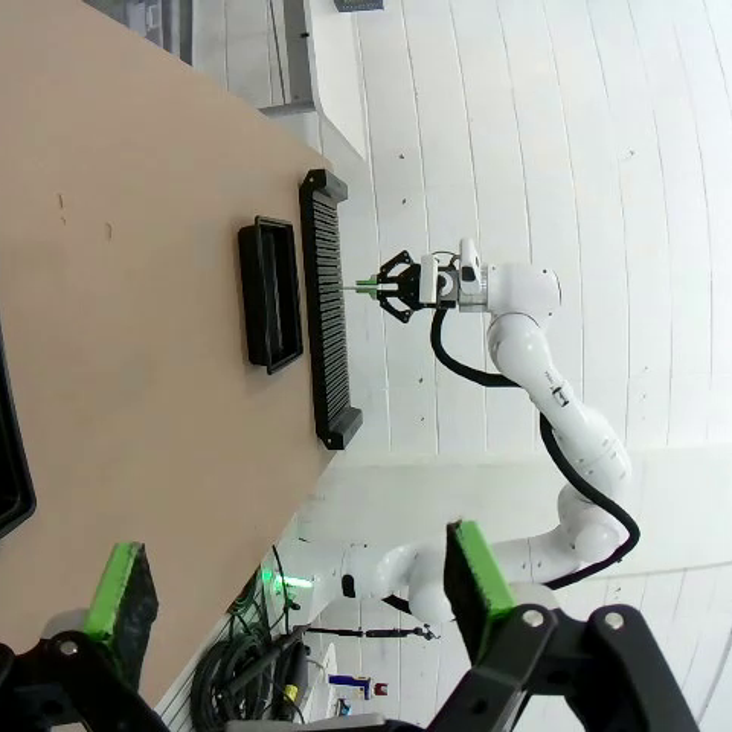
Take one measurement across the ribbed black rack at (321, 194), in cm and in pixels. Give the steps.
Real span ~ 47.5 cm
Edge pixels: (321, 169), (340, 449)
Apparent span = sqrt((340 - 321)**2 + (449 - 169)**2) = 281 px
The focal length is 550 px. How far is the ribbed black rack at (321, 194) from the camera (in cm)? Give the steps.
Distance from the camera = focal length * real span / apparent span = 550 * 47.5 / 281 = 93.0 cm
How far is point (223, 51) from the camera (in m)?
2.054
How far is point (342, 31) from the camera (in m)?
1.288
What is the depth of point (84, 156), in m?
0.357
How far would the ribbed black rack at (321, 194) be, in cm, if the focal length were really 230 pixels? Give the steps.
Distance from the camera = focal length * real span / apparent span = 230 * 47.5 / 281 = 38.9 cm
